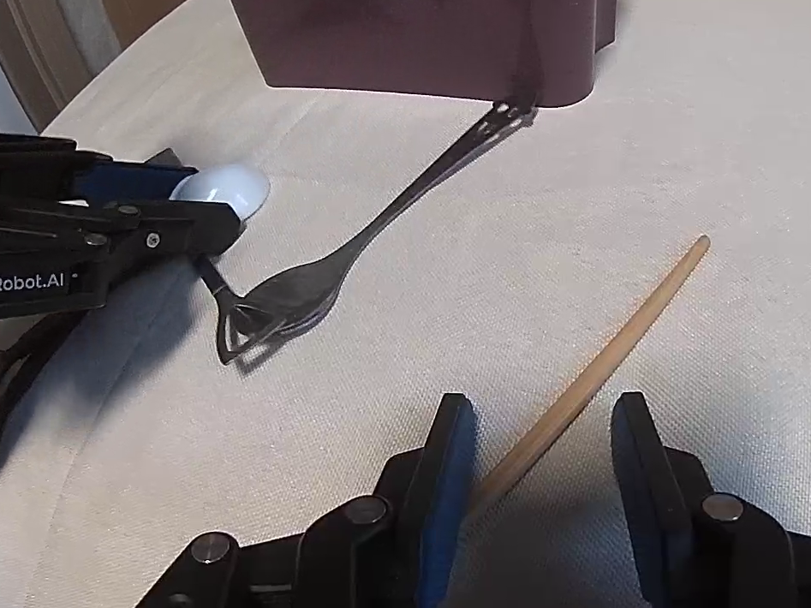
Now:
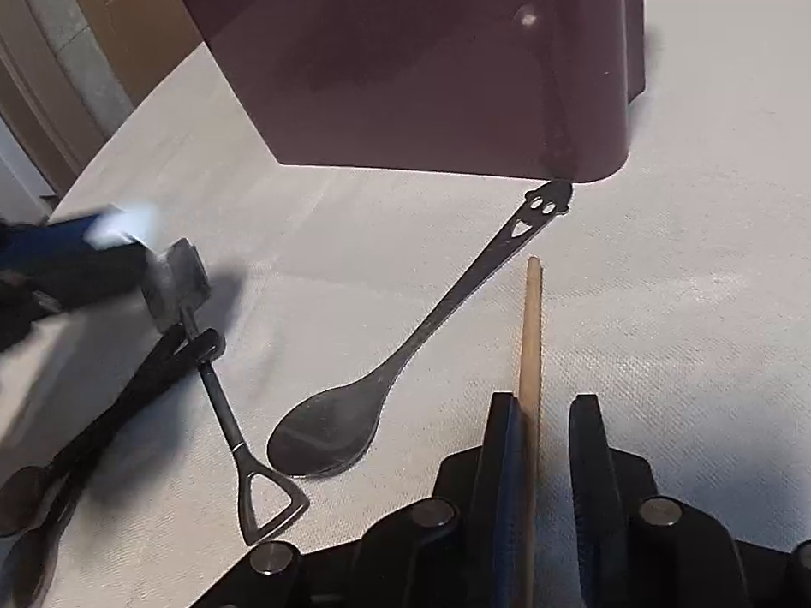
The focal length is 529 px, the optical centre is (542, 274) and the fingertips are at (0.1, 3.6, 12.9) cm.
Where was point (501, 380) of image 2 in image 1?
[456, 259]
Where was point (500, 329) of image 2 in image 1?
[458, 217]
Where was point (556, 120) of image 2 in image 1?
[527, 44]
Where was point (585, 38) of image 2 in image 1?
out of view
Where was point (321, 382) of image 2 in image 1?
[289, 260]
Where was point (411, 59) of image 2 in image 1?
out of view
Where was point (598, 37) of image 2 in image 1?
out of view
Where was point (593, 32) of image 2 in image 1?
out of view
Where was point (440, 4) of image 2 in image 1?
out of view
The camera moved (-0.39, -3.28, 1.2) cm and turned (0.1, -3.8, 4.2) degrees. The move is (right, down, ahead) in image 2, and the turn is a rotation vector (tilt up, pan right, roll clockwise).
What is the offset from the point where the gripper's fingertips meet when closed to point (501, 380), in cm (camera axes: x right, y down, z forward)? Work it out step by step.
Same point in image 1: (456, 259)
Lens distortion: small
Corrected for the turn = (456, 259) rotated by (-0.1, 3.8, -4.2) degrees = (491, 265)
Parallax in y = 265 - 380 = -115 px
Pixels from centre = 265 - 274 = -9 px
Depth = (focal length * move down - pixels from centre * move ahead) / parallax = (529 * (-3.28) - (-9) * 1.2) / (-115) = (-1735.12 - (-10.8)) / (-115) = -1724.32 / (-115) = 15.0 cm
Right of the camera = (x - centre x) * depth / focal length = (501 - 542) * 15.0 / 529 = -1.2 cm
Down from the camera = (y - centre y) * depth / focal length = (380 - 274) * 15.0 / 529 = 3.0 cm
Offset = (right, down, depth) - fingertips = (-1.2, 3.0, 15.0) - (0.1, 3.6, 12.9) = (-1.3, -0.6, 2.1) cm
Would the fingertips close on that exact spot? no
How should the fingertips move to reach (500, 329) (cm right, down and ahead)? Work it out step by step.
Same point in image 1: (458, 217)
Lens distortion: small
Corrected for the turn = (458, 217) rotated by (-0.1, 3.8, -4.2) degrees = (490, 223)
Parallax in y = 223 - 329 = -106 px
Pixels from centre = 223 - 274 = -51 px
Depth = (focal length * move down - pixels from centre * move ahead) / parallax = (529 * (-3.28) - (-51) * 1.2) / (-106) = (-1735.12 - (-61.2)) / (-106) = -1673.92 / (-106) = 15.8 cm
Right of the camera = (x - centre x) * depth / focal length = (500 - 542) * 15.8 / 529 = -1.3 cm
Down from the camera = (y - centre y) * depth / focal length = (329 - 274) * 15.8 / 529 = 1.6 cm
Offset = (right, down, depth) - fingertips = (-1.3, 1.6, 15.8) - (0.1, 3.6, 12.9) = (-1.4, -2.0, 2.9) cm
Would the fingertips close on that exact spot? no
